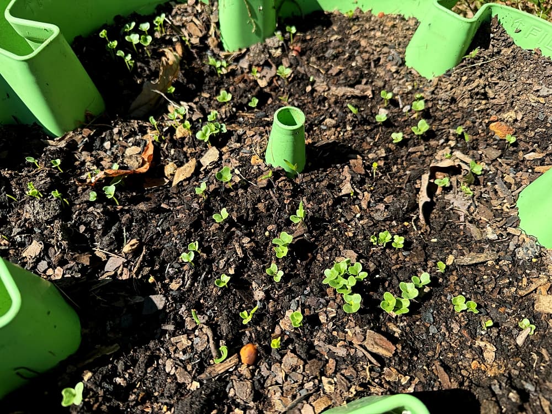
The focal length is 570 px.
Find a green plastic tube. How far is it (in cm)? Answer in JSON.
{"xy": [287, 141], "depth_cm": 44.6}
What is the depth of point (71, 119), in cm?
49.0
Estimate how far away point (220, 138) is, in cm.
50.9
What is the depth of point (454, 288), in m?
0.432
